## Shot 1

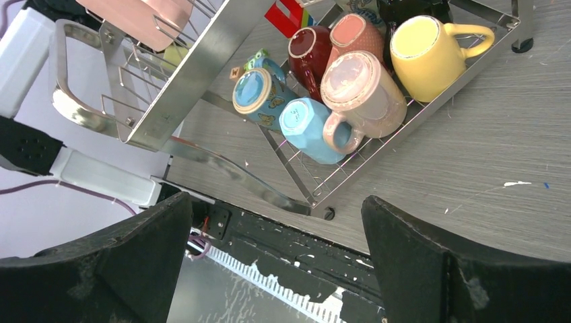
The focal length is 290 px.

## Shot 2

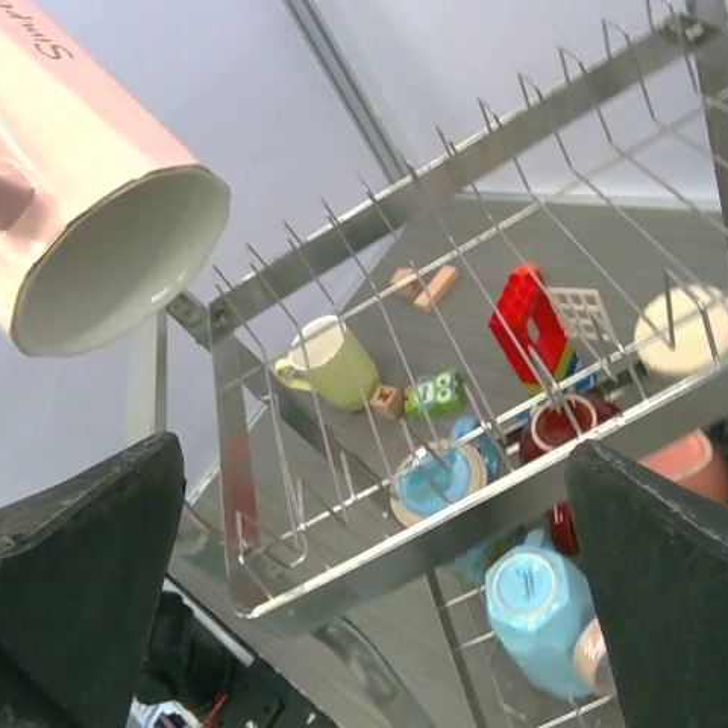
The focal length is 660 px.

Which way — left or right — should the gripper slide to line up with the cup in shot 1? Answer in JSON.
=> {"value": "right"}
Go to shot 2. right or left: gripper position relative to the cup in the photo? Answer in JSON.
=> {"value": "right"}
